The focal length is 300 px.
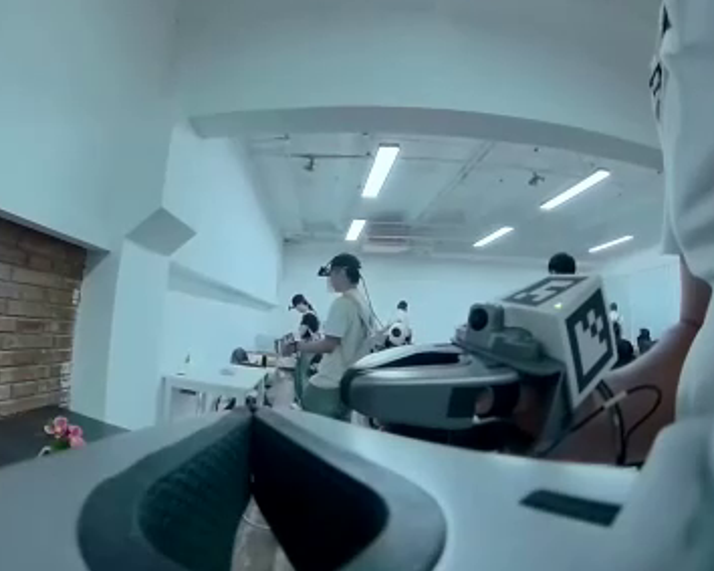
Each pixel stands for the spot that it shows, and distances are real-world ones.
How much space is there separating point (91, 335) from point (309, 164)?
112.03 inches

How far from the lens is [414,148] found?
336.7 cm

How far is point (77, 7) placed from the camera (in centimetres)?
49.5

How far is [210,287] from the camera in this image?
2462 mm

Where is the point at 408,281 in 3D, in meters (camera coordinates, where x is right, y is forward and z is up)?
(0.879, 5.448, 0.065)

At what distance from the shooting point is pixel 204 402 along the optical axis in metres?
2.33

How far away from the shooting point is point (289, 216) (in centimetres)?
492.4

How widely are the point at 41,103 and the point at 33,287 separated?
637mm

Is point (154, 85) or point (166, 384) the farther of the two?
point (166, 384)

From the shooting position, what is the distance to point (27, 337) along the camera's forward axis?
0.63 meters

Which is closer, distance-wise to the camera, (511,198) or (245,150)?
(245,150)

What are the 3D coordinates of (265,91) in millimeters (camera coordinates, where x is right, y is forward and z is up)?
(-371, 1210, 904)

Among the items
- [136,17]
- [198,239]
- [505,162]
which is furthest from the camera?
[505,162]

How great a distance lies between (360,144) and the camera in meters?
3.15

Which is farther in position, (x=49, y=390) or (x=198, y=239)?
(x=198, y=239)

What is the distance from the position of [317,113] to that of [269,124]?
247mm

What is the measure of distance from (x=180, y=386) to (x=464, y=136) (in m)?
2.24

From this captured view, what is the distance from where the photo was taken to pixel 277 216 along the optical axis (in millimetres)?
4772

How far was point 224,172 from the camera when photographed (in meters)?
2.36

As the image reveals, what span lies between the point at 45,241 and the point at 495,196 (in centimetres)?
522.0

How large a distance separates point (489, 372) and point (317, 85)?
144.3 cm

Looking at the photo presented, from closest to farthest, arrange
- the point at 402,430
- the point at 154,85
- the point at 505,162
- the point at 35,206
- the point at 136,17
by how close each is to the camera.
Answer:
the point at 402,430 → the point at 35,206 → the point at 136,17 → the point at 154,85 → the point at 505,162

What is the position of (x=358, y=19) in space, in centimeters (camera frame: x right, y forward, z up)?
(11.3, 131.4, 137.3)
